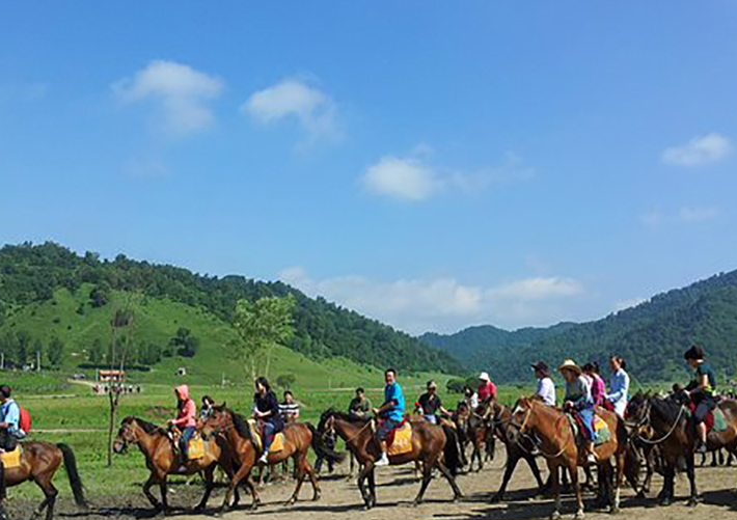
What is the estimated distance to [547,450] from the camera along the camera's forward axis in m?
14.6

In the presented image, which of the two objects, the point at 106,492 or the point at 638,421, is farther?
the point at 106,492

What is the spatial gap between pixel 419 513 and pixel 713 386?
255 inches

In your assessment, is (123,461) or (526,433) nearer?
(526,433)

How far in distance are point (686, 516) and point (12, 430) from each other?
12.9m

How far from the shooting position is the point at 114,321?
30061mm

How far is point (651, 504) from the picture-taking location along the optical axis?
15552mm

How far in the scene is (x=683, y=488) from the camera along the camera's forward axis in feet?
58.2

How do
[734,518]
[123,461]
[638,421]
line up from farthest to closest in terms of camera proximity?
[123,461], [638,421], [734,518]

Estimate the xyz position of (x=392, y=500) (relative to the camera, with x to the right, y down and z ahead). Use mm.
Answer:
(560, 5541, 18003)

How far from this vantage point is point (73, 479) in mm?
16556

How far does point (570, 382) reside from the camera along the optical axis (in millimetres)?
15626

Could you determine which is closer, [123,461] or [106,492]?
[106,492]

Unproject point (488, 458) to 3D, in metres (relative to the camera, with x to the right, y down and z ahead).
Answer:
(4.11, 6.81, 26.91)

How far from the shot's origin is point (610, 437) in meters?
15.1

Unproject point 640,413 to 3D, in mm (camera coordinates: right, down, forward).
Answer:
(5666, 3203, 16352)

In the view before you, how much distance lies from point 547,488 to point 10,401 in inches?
457

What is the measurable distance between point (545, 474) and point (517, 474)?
31.6 inches

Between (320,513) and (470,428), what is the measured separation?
24.7ft

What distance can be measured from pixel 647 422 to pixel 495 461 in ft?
41.2

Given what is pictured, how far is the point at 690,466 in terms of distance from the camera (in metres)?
15.2

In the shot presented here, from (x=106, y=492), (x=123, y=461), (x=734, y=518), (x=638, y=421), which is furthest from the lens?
(x=123, y=461)

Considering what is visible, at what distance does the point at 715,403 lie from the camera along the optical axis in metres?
16.0
